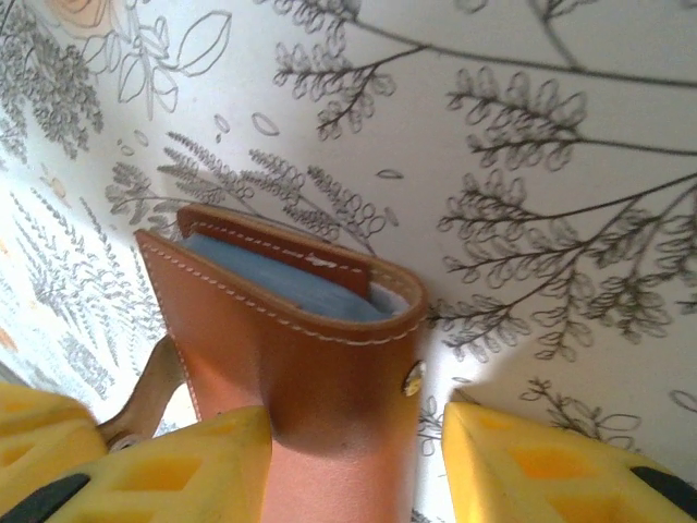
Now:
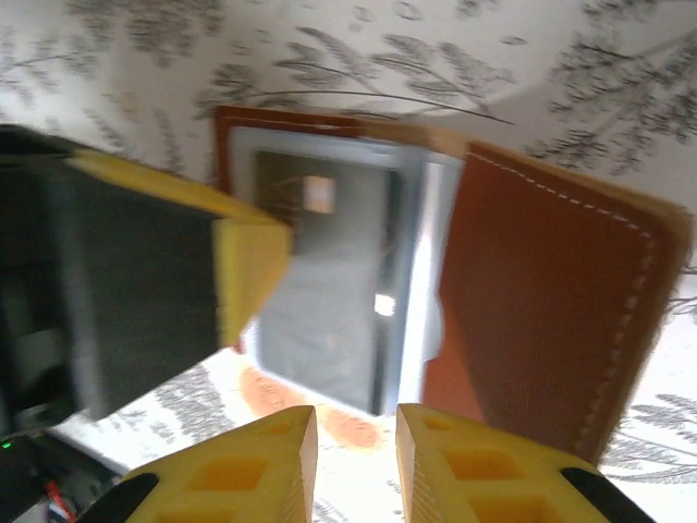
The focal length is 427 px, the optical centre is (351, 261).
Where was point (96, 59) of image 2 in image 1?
[21, 143]
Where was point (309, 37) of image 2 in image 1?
[180, 144]
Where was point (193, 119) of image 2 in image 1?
[110, 212]
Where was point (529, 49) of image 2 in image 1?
[410, 187]
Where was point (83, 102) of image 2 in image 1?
[27, 182]
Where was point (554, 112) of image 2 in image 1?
[454, 270]
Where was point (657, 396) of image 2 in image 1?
out of view
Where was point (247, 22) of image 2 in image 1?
[123, 121]
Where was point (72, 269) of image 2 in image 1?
out of view
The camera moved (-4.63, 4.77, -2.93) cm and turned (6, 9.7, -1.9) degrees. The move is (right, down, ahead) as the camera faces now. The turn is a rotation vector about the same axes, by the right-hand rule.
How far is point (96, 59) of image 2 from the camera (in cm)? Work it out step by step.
In image 1: (21, 143)
Lens distortion: small
With the camera's turn undone = (21, 143) rotated by (-6, -9.7, 1.9) degrees = (-97, 161)
Parallax in x = -97 - 96 = -193 px
Pixels from centre = -97 - 351 = -448 px
Depth = (focal length * move right - pixels from centre * move ahead) / parallax = (427 * (-4.63) - (-448) * (-2.93)) / (-193) = (-1977.01 - 1312.64) / (-193) = -3289.65 / (-193) = 17.0 cm
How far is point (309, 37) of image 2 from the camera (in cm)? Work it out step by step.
In image 1: (180, 144)
Lens distortion: small
With the camera's turn undone = (180, 144) rotated by (-6, -9.7, 1.9) degrees = (98, 176)
Parallax in x = 98 - 309 = -211 px
Pixels from centre = 98 - 351 = -253 px
Depth = (focal length * move right - pixels from centre * move ahead) / parallax = (427 * (-4.63) - (-253) * (-2.93)) / (-211) = (-1977.01 - 741.29) / (-211) = -2718.3 / (-211) = 12.9 cm
